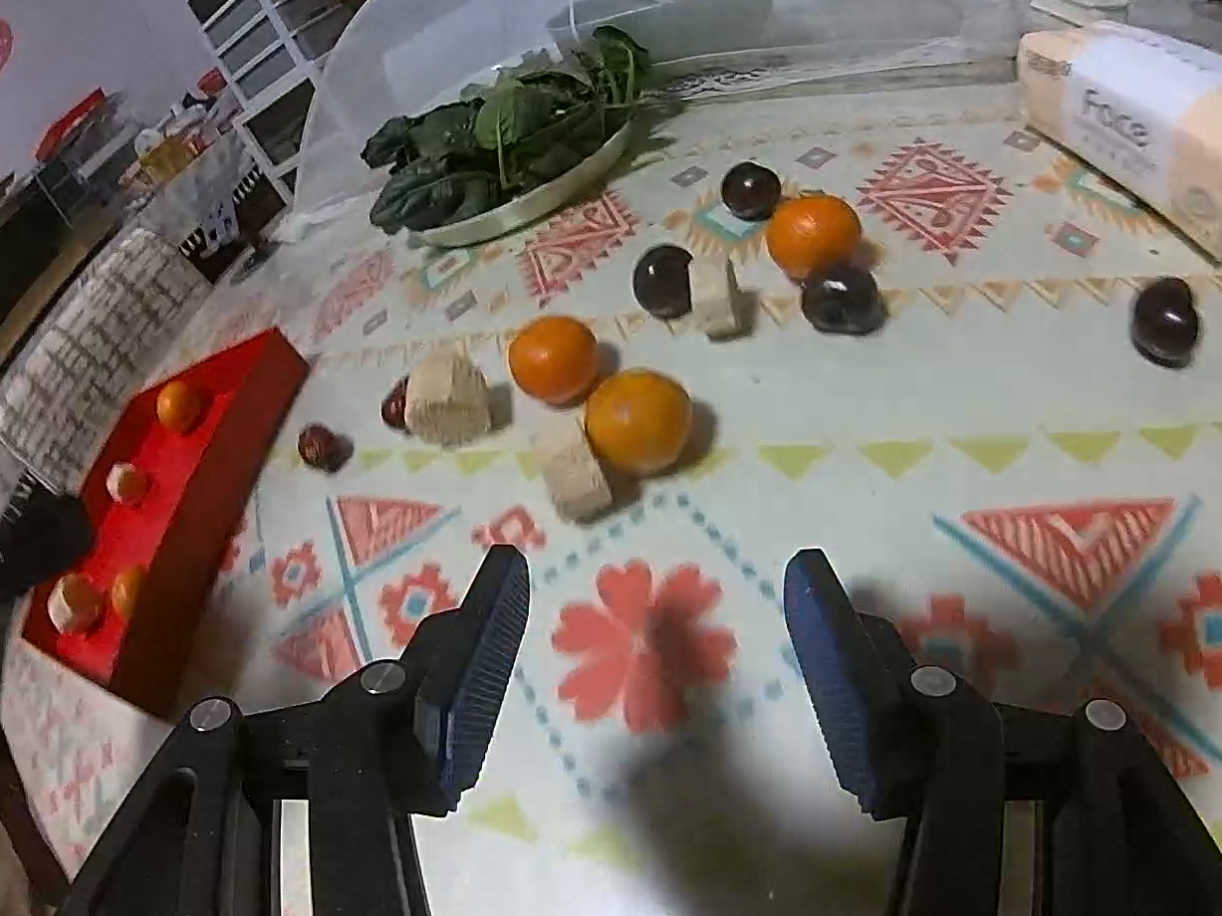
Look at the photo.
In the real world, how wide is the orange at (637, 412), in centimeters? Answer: Roughly 3.3 centimeters
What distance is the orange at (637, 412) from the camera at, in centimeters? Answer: Roughly 18.3 centimeters
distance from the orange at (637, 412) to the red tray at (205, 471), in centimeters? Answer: Roughly 24.3 centimeters
